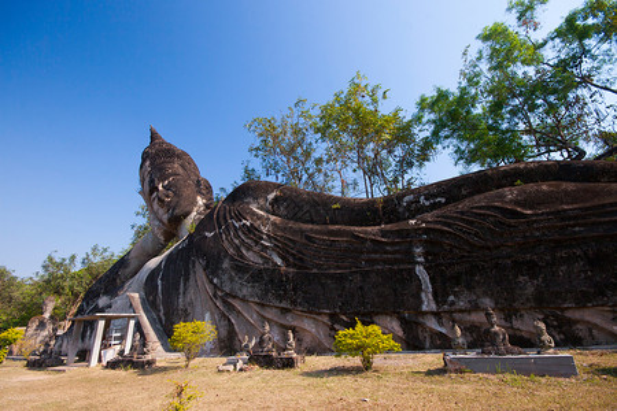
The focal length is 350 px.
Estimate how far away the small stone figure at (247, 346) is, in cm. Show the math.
Edges: (254, 336), (247, 355)
Physical size ≈ 40.3 cm
Apparent size = sqrt((254 - 247)^2 + (355 - 336)^2) = 20 px
Depth = focal length * physical size / apparent size = 350 * 40.3 / 20 = 705.2 cm
